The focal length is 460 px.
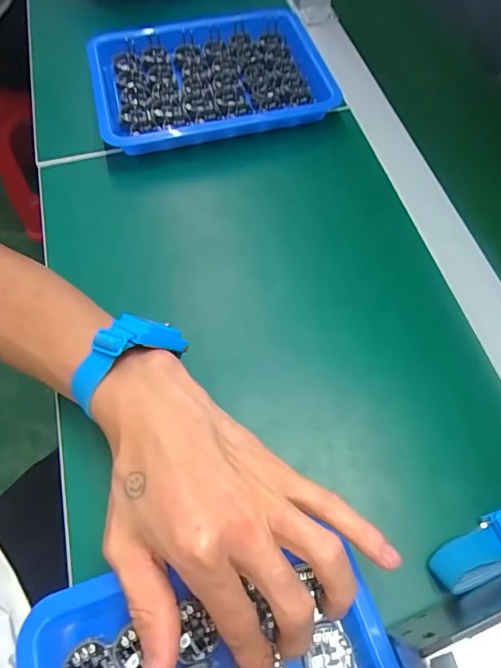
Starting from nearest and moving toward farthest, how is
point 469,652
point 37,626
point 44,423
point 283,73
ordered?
point 469,652, point 37,626, point 283,73, point 44,423

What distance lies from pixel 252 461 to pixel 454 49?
135.6cm

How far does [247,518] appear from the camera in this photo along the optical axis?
7.84 inches

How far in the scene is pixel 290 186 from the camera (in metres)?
0.411

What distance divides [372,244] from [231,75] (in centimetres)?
23.5

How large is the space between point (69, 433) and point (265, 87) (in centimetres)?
36.1

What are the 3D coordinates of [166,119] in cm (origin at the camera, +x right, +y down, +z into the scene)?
(-7.7, -19.7, 43.3)

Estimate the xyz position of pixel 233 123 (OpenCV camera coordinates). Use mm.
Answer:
(-15, -183, 409)

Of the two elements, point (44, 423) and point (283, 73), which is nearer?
point (283, 73)

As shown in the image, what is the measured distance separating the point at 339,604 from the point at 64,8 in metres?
0.736

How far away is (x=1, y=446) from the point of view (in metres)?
1.152

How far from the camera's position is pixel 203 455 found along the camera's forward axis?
0.727ft

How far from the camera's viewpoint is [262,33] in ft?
1.621

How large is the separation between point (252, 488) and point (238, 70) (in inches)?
16.68

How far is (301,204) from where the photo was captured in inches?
15.84

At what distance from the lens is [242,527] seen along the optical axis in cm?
19.8

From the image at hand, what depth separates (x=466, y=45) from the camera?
1.185 metres

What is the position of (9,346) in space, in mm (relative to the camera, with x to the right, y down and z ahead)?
(-148, 8, 288)

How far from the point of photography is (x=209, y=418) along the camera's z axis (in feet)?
0.792

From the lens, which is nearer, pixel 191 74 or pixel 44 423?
pixel 191 74

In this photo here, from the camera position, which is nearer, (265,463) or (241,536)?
(241,536)

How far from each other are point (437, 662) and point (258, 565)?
3.03 inches

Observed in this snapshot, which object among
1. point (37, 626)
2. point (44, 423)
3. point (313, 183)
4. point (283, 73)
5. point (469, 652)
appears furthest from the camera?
point (44, 423)
